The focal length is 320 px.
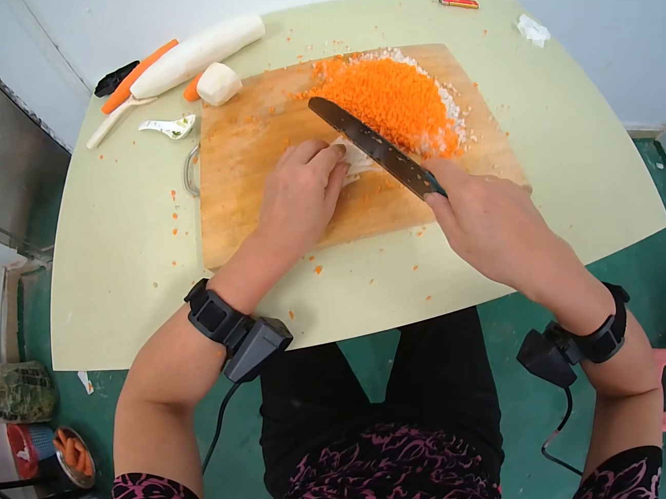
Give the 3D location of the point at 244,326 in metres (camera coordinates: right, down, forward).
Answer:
(-0.080, 0.070, 0.273)

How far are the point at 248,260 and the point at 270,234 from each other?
0.098 ft

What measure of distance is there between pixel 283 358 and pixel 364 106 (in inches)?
15.98

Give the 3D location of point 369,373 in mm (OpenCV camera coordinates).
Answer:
(115, 388, 937)

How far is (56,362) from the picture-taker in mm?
307

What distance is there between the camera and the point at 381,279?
1.030 ft

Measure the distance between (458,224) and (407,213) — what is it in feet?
0.369

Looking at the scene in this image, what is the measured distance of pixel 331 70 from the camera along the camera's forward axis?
369 millimetres

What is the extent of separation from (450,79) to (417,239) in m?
0.240

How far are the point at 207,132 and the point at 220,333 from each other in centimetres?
26.4

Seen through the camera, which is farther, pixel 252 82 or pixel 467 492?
pixel 252 82

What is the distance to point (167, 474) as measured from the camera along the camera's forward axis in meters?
0.180

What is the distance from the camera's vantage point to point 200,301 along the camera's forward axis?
0.259 m

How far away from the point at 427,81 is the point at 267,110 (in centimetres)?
20.4

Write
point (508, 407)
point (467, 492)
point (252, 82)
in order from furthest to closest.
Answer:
point (508, 407) → point (252, 82) → point (467, 492)

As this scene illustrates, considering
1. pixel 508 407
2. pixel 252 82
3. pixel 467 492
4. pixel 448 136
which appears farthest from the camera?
pixel 508 407

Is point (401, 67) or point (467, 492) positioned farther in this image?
point (401, 67)

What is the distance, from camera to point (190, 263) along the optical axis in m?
0.338

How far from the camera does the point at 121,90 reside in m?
0.422

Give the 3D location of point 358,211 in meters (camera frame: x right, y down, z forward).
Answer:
(0.026, -0.039, 0.321)

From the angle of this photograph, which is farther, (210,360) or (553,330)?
(210,360)

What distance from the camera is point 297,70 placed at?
39.3cm

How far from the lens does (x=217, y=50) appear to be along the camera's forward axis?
1.327ft
